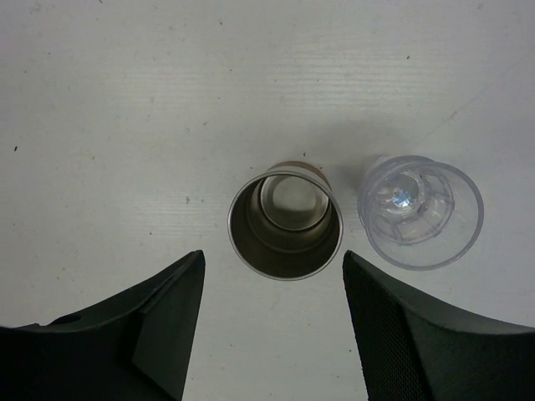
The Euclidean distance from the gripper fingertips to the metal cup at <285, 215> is 6.2 inches.
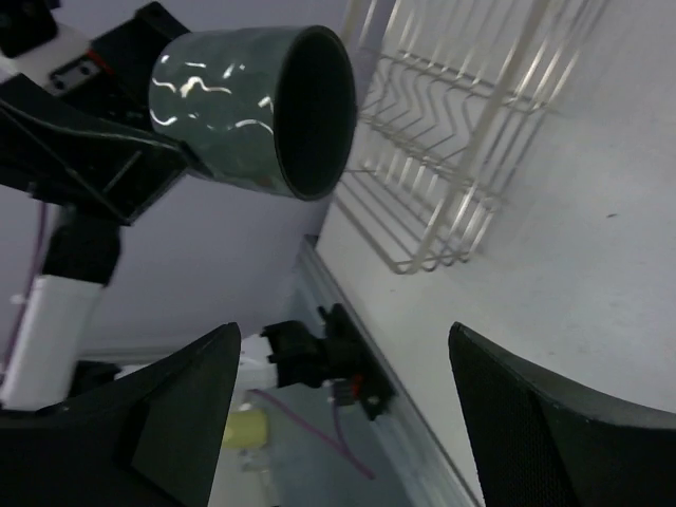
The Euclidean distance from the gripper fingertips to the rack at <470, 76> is 17.3 inches.
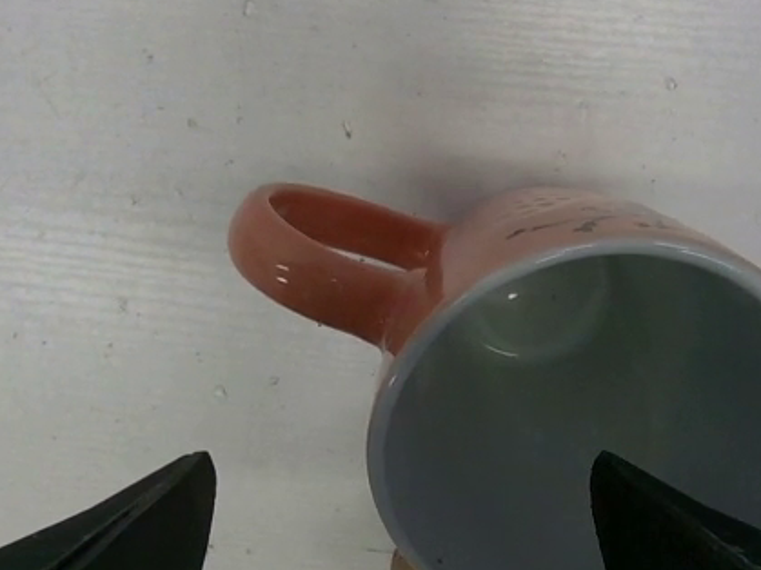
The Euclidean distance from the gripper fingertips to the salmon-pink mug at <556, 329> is 3.6 inches.
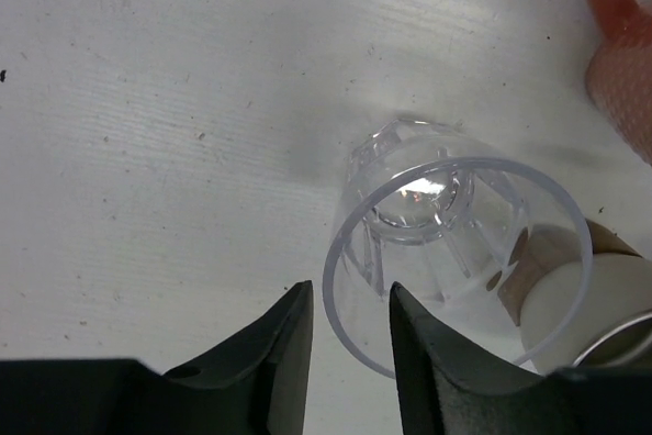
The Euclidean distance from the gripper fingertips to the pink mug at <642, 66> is 4.9 inches.
